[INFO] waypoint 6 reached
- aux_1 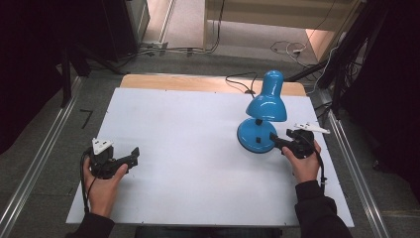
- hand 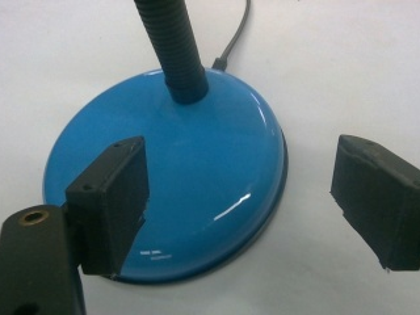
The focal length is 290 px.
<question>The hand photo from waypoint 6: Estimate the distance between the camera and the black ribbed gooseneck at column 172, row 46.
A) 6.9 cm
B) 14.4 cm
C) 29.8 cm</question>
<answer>B) 14.4 cm</answer>
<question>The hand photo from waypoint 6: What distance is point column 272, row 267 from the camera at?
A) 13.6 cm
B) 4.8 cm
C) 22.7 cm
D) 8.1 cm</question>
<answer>A) 13.6 cm</answer>
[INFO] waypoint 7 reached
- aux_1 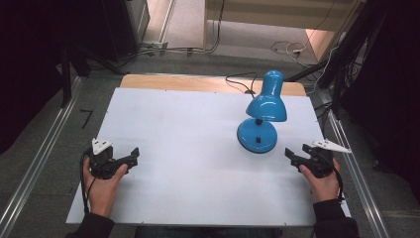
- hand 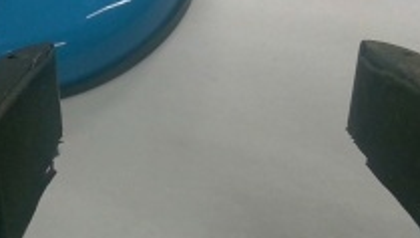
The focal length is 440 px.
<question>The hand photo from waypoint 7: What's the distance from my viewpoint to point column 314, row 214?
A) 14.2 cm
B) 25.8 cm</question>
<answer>A) 14.2 cm</answer>
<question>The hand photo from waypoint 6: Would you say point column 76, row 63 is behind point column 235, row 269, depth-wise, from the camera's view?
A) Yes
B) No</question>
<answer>A) Yes</answer>
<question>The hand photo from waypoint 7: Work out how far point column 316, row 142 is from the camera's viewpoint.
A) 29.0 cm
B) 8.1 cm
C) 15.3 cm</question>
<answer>C) 15.3 cm</answer>
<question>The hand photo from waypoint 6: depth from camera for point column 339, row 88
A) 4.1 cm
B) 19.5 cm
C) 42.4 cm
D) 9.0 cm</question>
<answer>B) 19.5 cm</answer>
